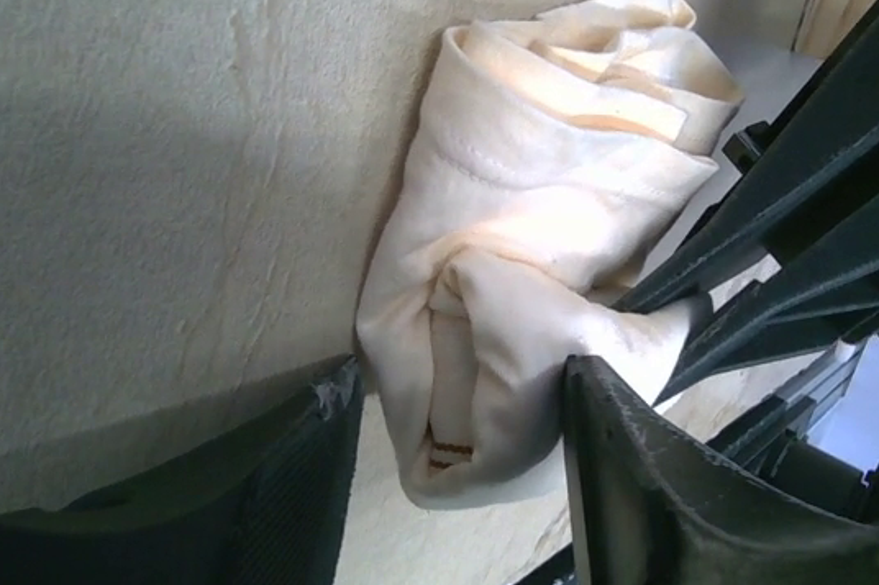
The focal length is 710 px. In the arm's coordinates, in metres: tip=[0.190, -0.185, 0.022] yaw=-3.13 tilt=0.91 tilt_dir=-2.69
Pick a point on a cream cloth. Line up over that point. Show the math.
Cream cloth: pixel (581, 99)
Going straight down, the gripper lands at: (475, 371)
Offset right in the picture: about 0.036 m
Offset up in the picture: about 0.051 m
Picture right, in the arm's axes = (cos(yaw), sin(yaw)) = (cos(-3.13), sin(-3.13)) = (-1.000, -0.012)
Picture up, in the arm's axes = (-sin(yaw), cos(yaw)) = (0.012, -1.000)
Move = offset right * picture right + offset up * picture up = 0.036 * (-1.000, -0.012) + 0.051 * (0.012, -1.000) = (-0.035, -0.051) m
New position = tip + move = (0.190, -0.185) + (-0.035, -0.051) = (0.155, -0.236) m
Length of the move = sqrt((-0.035)^2 + (-0.051)^2) = 0.062 m
Lined up before the move (within 0.02 m)? 0.062 >= 0.02, so no
